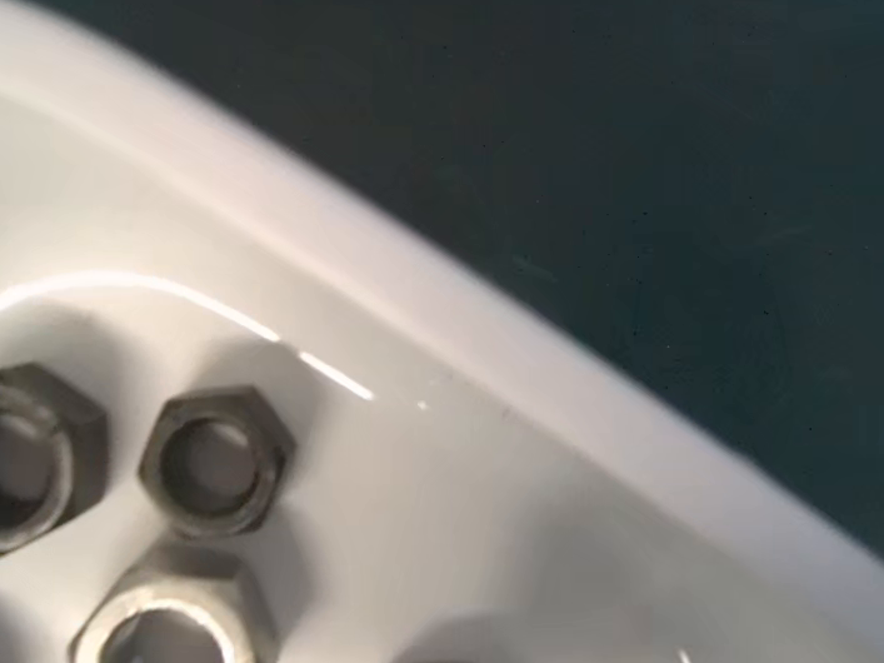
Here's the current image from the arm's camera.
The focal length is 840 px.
How far off is the dull black nut at (223, 443) from whoever took this picture (mm)? Number only.
116
How wide is the dull black nut at (223, 443), for grasping purposes (mm)? Number only.
18
